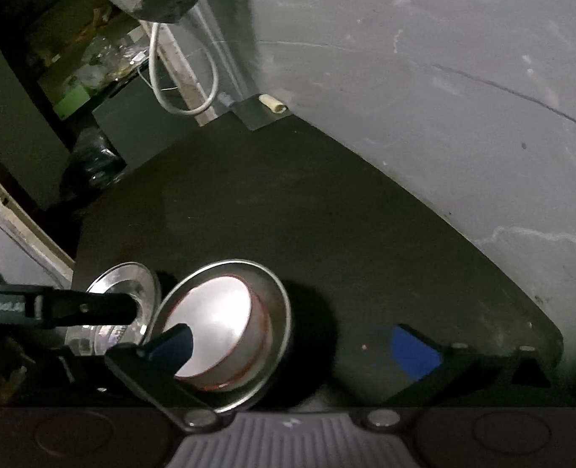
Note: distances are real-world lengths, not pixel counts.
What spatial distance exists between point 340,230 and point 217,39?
0.690m

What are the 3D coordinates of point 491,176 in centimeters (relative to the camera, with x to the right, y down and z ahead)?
(14.8, -4.4, 19.2)

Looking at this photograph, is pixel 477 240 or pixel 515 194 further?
pixel 477 240

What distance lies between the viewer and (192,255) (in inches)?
14.59

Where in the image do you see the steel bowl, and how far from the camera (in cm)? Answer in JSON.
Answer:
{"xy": [276, 321], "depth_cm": 20.6}

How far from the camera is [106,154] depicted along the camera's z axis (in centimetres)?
163.5

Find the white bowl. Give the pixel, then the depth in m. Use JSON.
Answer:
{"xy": [217, 321], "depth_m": 0.206}

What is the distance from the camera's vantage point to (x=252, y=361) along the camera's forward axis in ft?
0.604

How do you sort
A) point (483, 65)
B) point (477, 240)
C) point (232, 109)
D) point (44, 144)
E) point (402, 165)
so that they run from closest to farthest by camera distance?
point (483, 65) < point (477, 240) < point (402, 165) < point (232, 109) < point (44, 144)

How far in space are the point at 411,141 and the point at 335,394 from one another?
0.750ft

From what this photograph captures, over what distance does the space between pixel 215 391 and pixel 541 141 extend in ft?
0.836

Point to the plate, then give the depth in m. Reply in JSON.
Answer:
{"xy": [124, 279], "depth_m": 0.347}

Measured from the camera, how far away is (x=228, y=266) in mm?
256

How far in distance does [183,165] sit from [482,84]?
51.4cm

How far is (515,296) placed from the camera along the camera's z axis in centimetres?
19.7

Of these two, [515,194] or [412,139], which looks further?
[412,139]

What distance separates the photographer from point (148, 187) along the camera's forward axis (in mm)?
553

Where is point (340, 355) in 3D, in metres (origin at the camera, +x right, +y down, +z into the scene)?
(0.040, 0.093, 0.226)

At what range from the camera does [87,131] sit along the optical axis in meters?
1.629

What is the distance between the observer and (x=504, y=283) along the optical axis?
0.208 meters
